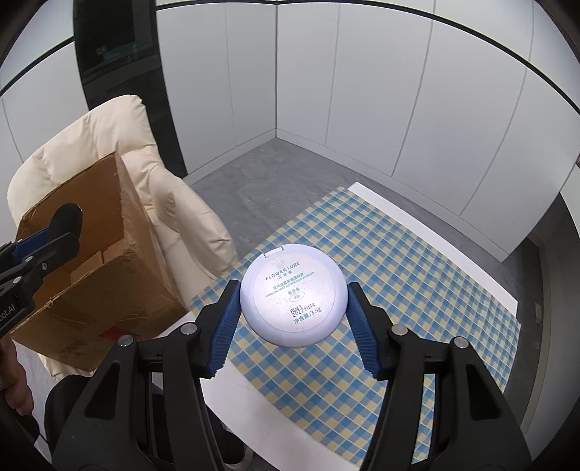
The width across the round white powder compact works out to 2.1 inches.
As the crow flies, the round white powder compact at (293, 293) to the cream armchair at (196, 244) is 12.8 inches.
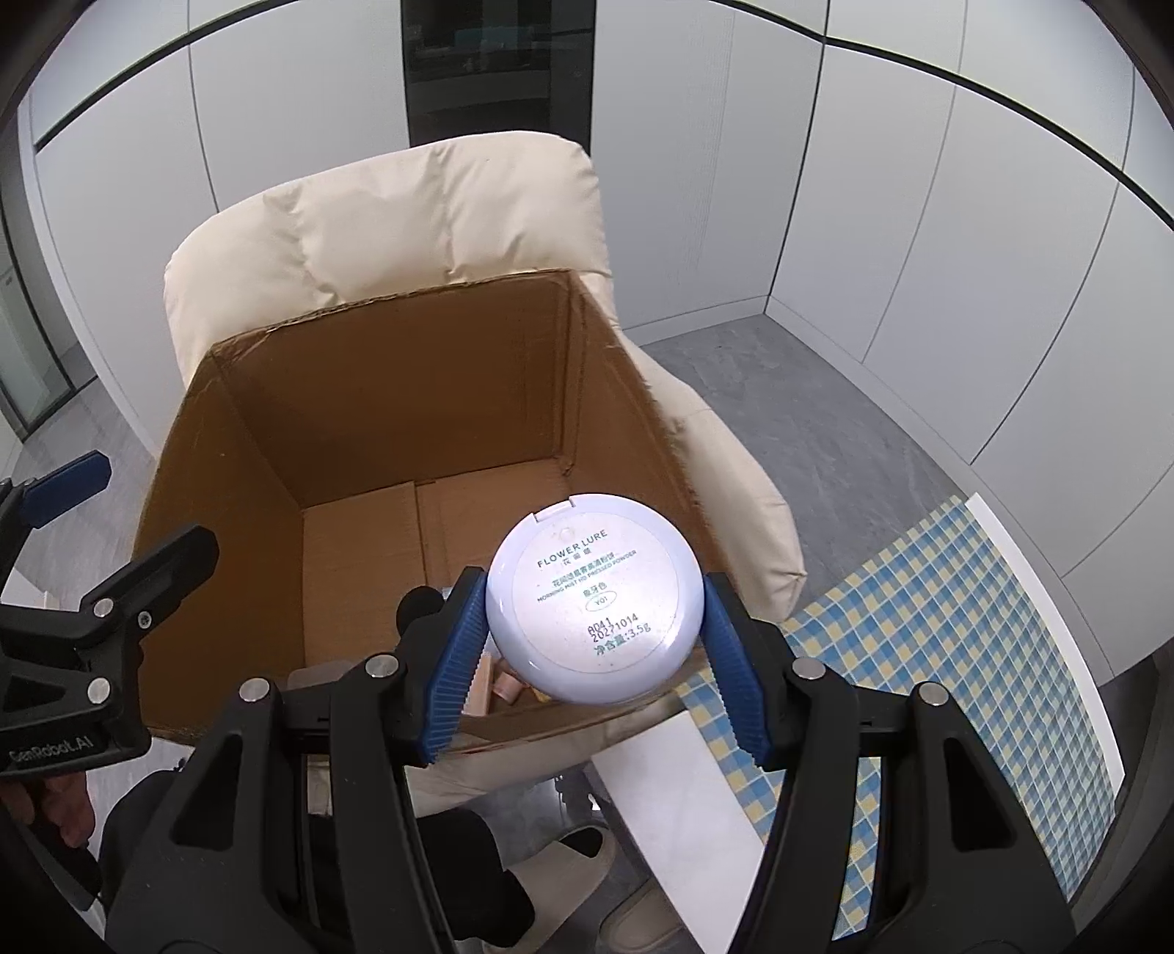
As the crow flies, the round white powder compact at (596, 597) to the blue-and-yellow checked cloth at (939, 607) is 16.4 inches.
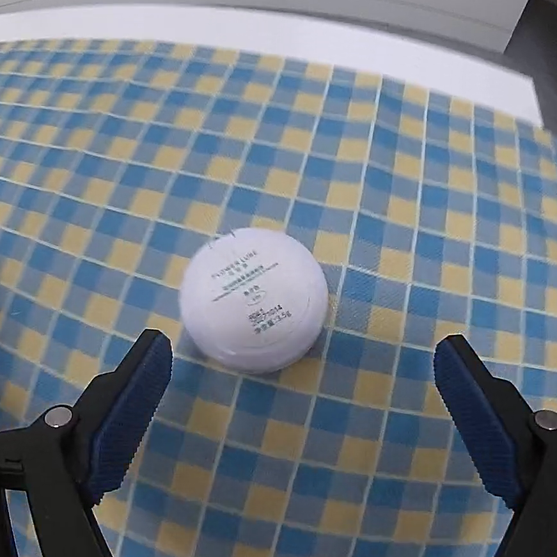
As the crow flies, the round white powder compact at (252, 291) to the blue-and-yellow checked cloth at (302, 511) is 3.4 inches.
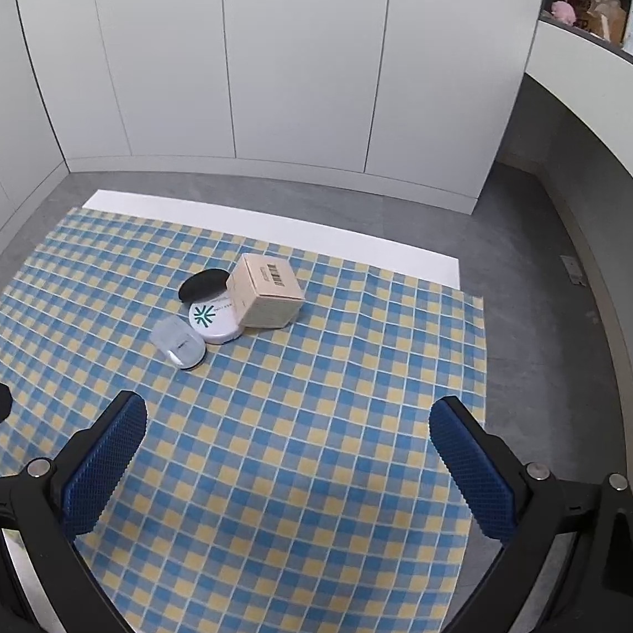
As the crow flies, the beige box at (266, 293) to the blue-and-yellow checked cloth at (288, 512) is 7.1 inches.
